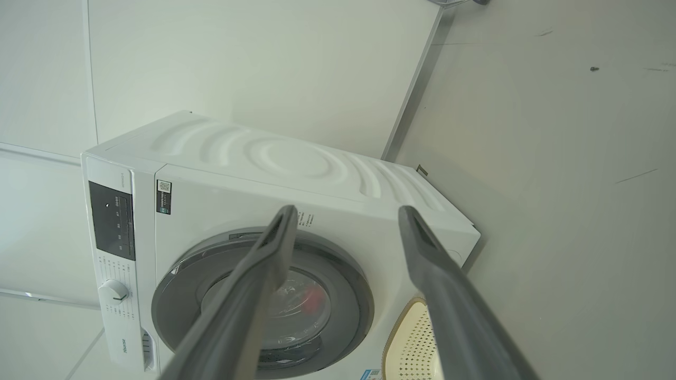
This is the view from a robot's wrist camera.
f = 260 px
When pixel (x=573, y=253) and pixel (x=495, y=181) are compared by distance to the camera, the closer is pixel (x=573, y=253).
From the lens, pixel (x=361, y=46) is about 87.2 cm away.
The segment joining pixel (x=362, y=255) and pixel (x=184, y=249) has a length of 34.0 cm.
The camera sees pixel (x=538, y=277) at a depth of 46.1 cm.
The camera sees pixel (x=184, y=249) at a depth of 47.1 cm.
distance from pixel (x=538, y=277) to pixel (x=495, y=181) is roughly 25.1 cm
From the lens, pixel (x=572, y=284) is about 40.5 cm away.
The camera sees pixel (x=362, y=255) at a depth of 53.0 cm.
